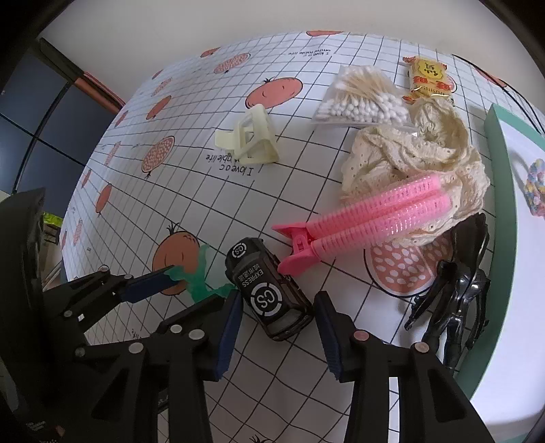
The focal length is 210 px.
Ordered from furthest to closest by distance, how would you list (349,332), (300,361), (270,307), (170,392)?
(300,361) > (270,307) > (349,332) > (170,392)

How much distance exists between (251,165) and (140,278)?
133 mm

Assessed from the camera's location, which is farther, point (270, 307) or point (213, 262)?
point (213, 262)

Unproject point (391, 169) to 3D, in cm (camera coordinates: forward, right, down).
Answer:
(11.6, 7.6, -4.6)

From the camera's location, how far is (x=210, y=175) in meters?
0.20

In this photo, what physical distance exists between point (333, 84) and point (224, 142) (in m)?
0.11

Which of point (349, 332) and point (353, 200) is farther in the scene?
point (353, 200)

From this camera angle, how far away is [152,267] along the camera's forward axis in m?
0.19

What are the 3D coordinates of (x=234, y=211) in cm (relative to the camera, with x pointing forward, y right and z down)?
(17.2, -3.4, -2.3)

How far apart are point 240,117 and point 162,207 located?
13.4 centimetres

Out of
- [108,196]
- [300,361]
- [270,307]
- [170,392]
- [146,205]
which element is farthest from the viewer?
[108,196]

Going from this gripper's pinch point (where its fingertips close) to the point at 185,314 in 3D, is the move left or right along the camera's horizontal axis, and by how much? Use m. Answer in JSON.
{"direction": "left", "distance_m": 0.054}

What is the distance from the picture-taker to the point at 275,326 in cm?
10.0

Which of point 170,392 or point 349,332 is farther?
point 349,332

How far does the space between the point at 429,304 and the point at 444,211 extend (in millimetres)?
51

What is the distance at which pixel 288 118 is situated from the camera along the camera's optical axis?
0.18 meters

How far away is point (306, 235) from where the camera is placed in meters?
0.12

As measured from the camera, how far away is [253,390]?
126mm

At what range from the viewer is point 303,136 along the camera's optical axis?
169 millimetres

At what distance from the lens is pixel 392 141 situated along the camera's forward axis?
0.11 meters

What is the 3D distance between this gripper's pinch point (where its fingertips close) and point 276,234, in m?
0.05

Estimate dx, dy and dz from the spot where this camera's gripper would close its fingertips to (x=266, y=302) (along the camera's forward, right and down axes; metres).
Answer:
(-0.028, -0.005, -0.005)

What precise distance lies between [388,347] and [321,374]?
0.07 m

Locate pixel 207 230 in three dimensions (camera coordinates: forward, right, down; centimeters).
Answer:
(17.7, -5.9, -0.8)

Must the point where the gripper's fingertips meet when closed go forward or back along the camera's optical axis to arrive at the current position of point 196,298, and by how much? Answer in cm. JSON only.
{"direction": "forward", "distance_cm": 2.6}

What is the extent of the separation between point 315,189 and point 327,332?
0.10 m

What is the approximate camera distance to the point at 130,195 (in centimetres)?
25.4
